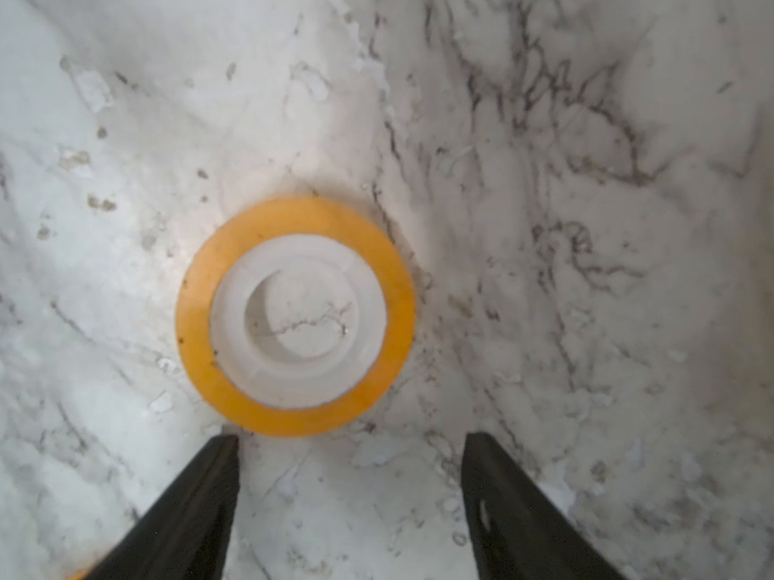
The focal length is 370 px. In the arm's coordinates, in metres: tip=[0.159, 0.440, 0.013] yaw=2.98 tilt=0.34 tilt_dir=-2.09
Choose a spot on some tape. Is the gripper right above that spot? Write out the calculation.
Tape: pixel (289, 215)
Where the gripper would land: (340, 446)
Offset right in the picture: about -0.013 m
Offset up in the picture: about 0.059 m
Picture right, in the arm's axes = (cos(yaw), sin(yaw)) = (cos(2.98), sin(2.98)) = (-0.987, 0.161)
Picture up, in the arm's axes = (-sin(yaw), cos(yaw)) = (-0.161, -0.987)
Move = offset right * picture right + offset up * picture up = -0.013 * (-0.987, 0.161) + 0.059 * (-0.161, -0.987) = (0.003, -0.060) m
New position = tip + move = (0.159, 0.440) + (0.003, -0.060) = (0.162, 0.380) m
Distance to move = sqrt(0.003^2 + (-0.060)^2) = 0.060 m
Lined up (within 0.02 m)? 0.060 >= 0.02, so no
